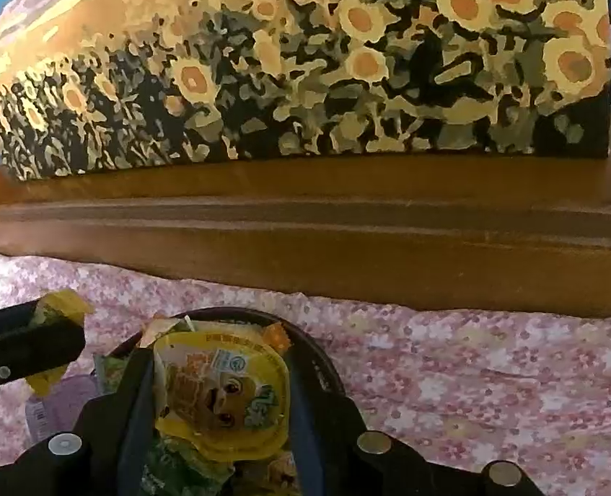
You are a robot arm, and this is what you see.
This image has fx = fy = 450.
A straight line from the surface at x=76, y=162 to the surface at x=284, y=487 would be 0.295 m long.
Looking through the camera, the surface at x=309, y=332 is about 0.243 m away.
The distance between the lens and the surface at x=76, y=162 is 0.326 m.
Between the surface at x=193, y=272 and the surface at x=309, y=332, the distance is 0.093 m.
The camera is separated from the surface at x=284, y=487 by 0.173 m.
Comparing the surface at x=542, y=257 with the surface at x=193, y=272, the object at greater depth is the surface at x=193, y=272.
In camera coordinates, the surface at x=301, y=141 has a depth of 0.240 m.
